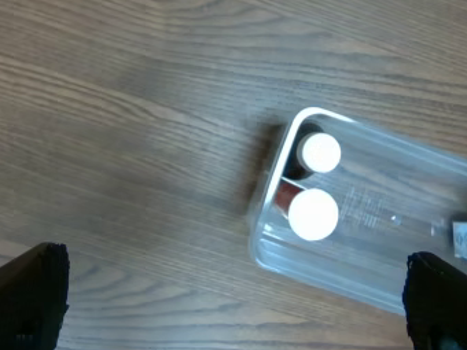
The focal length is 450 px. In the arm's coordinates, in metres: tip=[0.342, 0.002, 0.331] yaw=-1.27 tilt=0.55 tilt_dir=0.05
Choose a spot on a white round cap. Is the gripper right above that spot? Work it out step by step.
White round cap: at (313, 212)
Going straight down, the gripper lands at: (181, 171)
Gap right in the image ≈ 0.085 m
Gap up in the image ≈ -0.018 m
Image right, in the arm's axes = (cos(yaw), sin(yaw)) = (cos(-1.27), sin(-1.27)) = (0.296, -0.955)
Image up, in the arm's axes = (-sin(yaw), cos(yaw)) = (0.955, 0.296)
Move = gap right × image right + gap up × image up = 0.085 × (0.296, -0.955) + (-0.018) × (0.955, 0.296) = (0.008, -0.087) m
Target = tip + move = (0.342, 0.002) + (0.008, -0.087) = (0.350, -0.085) m
Distance to move = √(0.008² + (-0.087)²) = 0.087 m
Lined up (within 0.02 m)? 0.087 ≥ 0.02, so no
